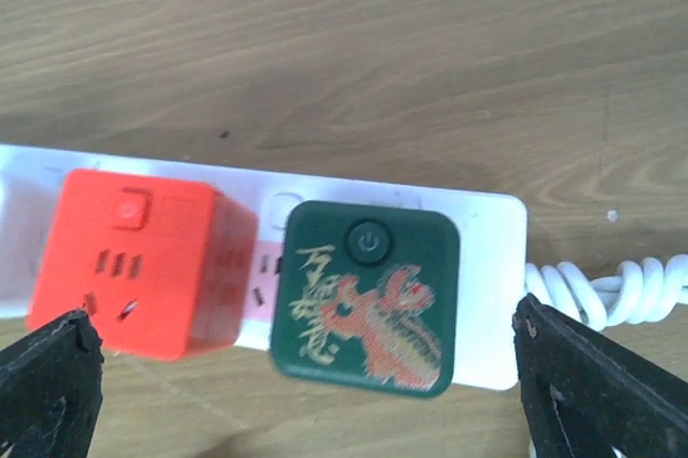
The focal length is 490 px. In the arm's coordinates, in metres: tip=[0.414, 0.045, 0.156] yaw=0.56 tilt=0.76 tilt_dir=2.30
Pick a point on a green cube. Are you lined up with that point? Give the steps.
Green cube: pixel (367, 297)
Spot straight below the gripper: (339, 328)
Offset right in the picture: about 0.009 m
Offset up in the picture: about 0.009 m
Picture right, in the arm's axes = (cos(yaw), sin(yaw)) = (cos(0.56), sin(0.56)) = (0.847, 0.531)
Picture up, in the arm's axes = (-sin(yaw), cos(yaw)) = (-0.531, 0.847)
Move = offset right * picture right + offset up * picture up = 0.009 * (0.847, 0.531) + 0.009 * (-0.531, 0.847) = (0.003, 0.012) m
Goal = tip + move = (0.414, 0.045) + (0.003, 0.012) = (0.417, 0.057) m
Length of the move = sqrt(0.003^2 + 0.012^2) = 0.012 m
Lined up (within 0.02 m)? 0.012 < 0.02, so yes
